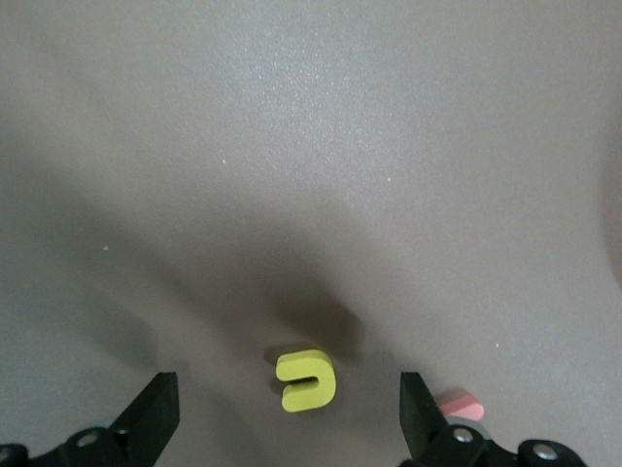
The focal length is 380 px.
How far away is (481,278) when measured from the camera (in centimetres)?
16.4

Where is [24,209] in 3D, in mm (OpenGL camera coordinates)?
(-117, 11, -151)

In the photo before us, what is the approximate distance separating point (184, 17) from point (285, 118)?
0.054m

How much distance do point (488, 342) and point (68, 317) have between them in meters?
0.184

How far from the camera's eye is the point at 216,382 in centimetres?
16.6

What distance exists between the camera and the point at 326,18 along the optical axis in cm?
14.6

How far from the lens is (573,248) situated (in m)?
0.164

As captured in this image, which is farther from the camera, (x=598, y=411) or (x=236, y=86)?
(x=598, y=411)

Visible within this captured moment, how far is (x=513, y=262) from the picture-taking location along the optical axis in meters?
0.164

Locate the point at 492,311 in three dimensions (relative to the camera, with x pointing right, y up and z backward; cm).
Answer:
(7.9, -3.3, -16.7)

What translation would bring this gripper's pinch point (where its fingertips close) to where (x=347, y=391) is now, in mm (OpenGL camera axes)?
(25, -7, -5)

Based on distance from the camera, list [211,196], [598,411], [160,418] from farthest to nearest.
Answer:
[598,411] > [211,196] > [160,418]

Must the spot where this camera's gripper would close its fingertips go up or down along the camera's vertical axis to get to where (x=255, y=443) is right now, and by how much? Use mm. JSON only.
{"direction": "down", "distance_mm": 32}

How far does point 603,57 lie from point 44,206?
235 millimetres

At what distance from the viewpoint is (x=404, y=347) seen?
0.550 ft

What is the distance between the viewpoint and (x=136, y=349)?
6.38 inches

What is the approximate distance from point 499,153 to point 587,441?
144 mm

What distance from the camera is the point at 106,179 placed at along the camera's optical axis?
0.496 feet

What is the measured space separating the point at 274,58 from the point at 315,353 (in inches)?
4.82

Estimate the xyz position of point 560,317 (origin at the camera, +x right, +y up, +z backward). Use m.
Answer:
(0.111, -0.036, -0.169)

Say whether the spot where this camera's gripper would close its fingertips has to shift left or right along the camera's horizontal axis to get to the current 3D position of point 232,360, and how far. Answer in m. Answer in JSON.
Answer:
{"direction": "left", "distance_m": 0.025}

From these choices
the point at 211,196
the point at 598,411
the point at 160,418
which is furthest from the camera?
the point at 598,411

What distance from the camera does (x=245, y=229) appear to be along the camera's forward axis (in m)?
0.157

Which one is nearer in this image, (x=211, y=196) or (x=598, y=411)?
(x=211, y=196)

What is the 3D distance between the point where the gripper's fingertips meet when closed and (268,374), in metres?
0.010

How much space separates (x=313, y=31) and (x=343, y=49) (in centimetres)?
1.3
